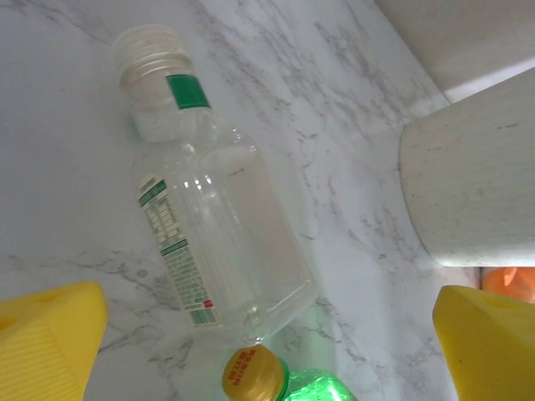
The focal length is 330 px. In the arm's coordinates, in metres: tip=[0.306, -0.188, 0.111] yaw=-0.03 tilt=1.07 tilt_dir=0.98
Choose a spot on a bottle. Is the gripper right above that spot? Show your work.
Bottle: pixel (240, 271)
Where the gripper would land: (131, 301)
Offset right in the image ≈ 0.024 m
Offset up in the image ≈ 0.013 m
Image right, in the arm's axes = (cos(yaw), sin(yaw)) = (cos(-0.03), sin(-0.03)) = (1.000, -0.030)
Image up, in the arm's axes = (-sin(yaw), cos(yaw)) = (0.030, 1.000)
Move = offset right × image right + offset up × image up = 0.024 × (1.000, -0.030) + 0.013 × (0.030, 1.000) = (0.024, 0.012) m
Goal = tip + move = (0.306, -0.188) + (0.024, 0.012) = (0.330, -0.176) m
Distance to move = √(0.024² + 0.012²) = 0.027 m
Lined up (within 0.02 m)? 0.027 ≥ 0.02, so no
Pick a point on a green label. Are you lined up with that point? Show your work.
Green label: pixel (186, 89)
Where the gripper would land: (131, 301)
Offset right in the image ≈ -0.004 m
Offset up in the image ≈ 0.101 m
Image right, in the arm's axes = (cos(yaw), sin(yaw)) = (cos(-0.03), sin(-0.03)) = (1.000, -0.030)
Image up, in the arm's axes = (-sin(yaw), cos(yaw)) = (0.030, 1.000)
Move = offset right × image right + offset up × image up = -0.004 × (1.000, -0.030) + 0.101 × (0.030, 1.000) = (-0.001, 0.101) m
Goal = tip + move = (0.306, -0.188) + (-0.001, 0.101) = (0.305, -0.087) m
Distance to move = √((-0.001)² + 0.101²) = 0.101 m
Lined up (within 0.02 m)? 0.101 ≥ 0.02, so no
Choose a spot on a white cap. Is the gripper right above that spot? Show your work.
White cap: pixel (144, 43)
Where the gripper would land: (131, 301)
Offset right in the image ≈ -0.026 m, after correcting for the viewing angle (in raw pixels, the point is right of the landing spot)
Offset up in the image ≈ 0.121 m
Image right, in the arm's axes = (cos(yaw), sin(yaw)) = (cos(-0.03), sin(-0.03)) = (1.000, -0.030)
Image up, in the arm's axes = (-sin(yaw), cos(yaw)) = (0.030, 1.000)
Move = offset right × image right + offset up × image up = -0.026 × (1.000, -0.030) + 0.121 × (0.030, 1.000) = (-0.022, 0.122) m
Goal = tip + move = (0.306, -0.188) + (-0.022, 0.122) = (0.284, -0.066) m
Distance to move = √((-0.022)² + 0.122²) = 0.124 m
Lined up (within 0.02 m)? 0.124 ≥ 0.02, so no
